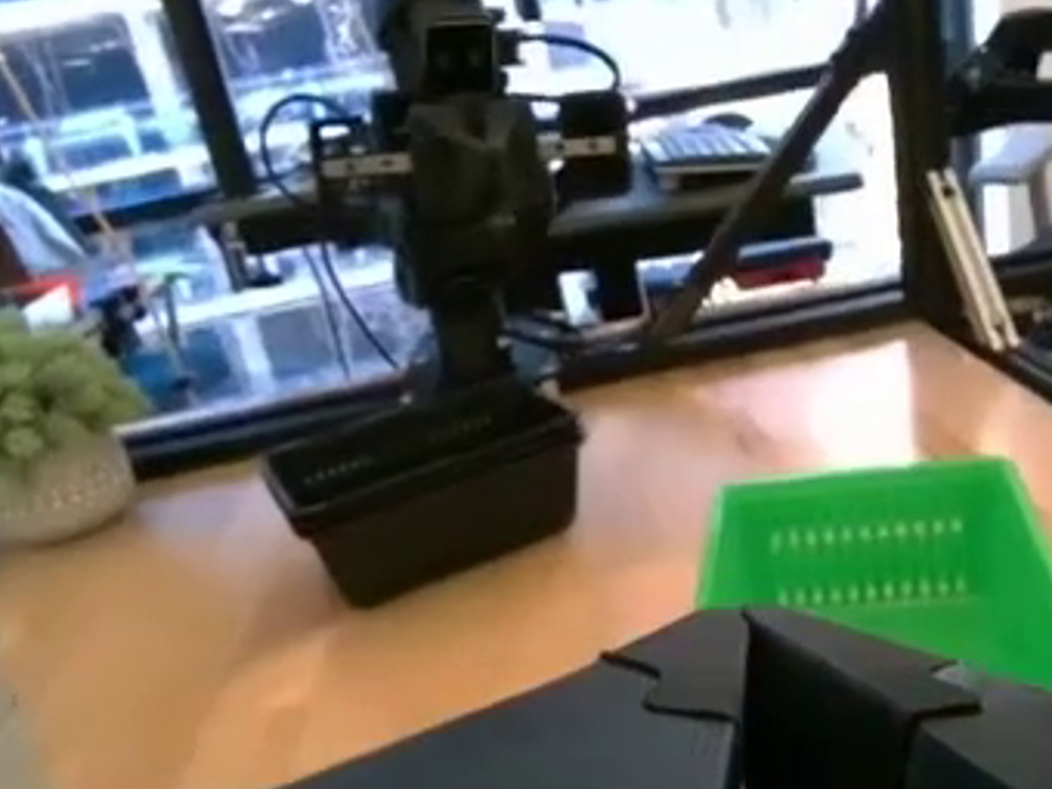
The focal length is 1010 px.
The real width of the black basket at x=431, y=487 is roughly 5.9 inches.
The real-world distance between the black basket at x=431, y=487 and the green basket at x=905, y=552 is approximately 9.4 inches.
